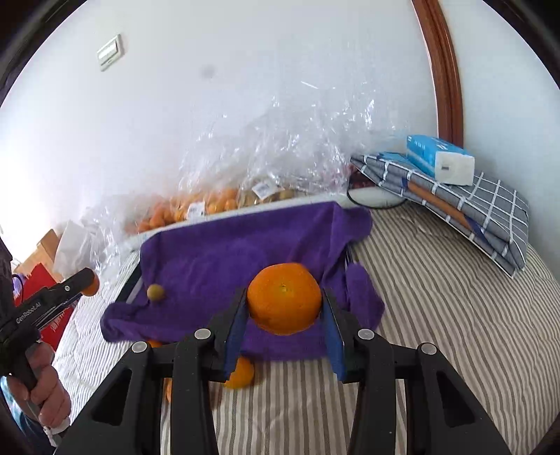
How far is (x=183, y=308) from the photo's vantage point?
0.250m

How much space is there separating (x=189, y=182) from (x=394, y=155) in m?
0.446

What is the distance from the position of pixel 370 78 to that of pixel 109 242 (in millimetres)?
685

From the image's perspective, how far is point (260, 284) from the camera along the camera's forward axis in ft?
0.354

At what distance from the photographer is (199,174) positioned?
0.444 m

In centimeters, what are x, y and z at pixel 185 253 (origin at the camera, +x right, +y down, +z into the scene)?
(-16.9, 2.7, 34.4)

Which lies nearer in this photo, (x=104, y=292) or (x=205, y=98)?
(x=104, y=292)

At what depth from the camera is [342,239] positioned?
24.1 centimetres

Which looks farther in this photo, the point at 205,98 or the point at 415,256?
the point at 205,98

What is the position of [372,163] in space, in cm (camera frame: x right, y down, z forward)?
(14.2, -12.0, 31.4)

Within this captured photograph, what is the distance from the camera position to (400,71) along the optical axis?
339mm

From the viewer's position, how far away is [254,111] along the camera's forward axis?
404 millimetres

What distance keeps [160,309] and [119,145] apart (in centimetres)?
46.6

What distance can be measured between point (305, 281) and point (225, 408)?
0.152 m

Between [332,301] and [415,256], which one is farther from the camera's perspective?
[415,256]

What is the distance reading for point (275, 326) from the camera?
0.325 ft

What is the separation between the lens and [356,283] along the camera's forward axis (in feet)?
0.627
